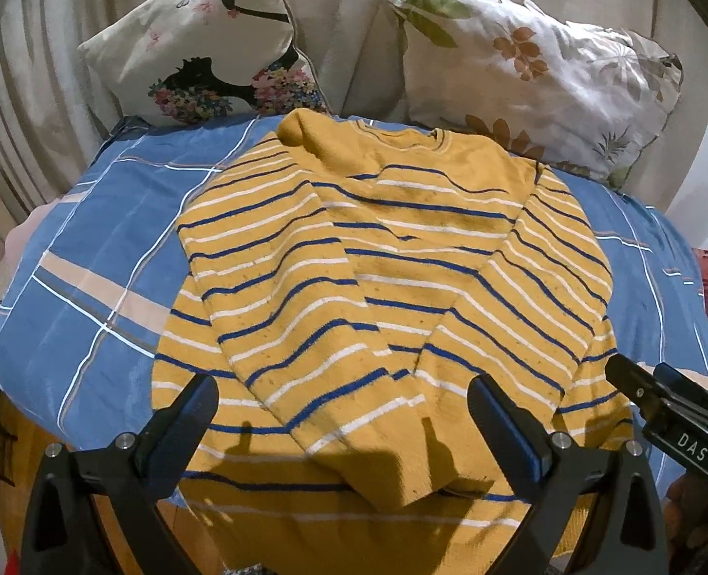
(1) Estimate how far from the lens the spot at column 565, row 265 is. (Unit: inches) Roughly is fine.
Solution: 10
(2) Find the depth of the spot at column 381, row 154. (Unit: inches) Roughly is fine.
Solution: 12
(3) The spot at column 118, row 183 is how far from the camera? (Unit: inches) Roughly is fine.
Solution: 12
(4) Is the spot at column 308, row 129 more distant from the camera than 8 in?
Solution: Yes
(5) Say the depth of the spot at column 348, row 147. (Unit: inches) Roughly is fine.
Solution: 13
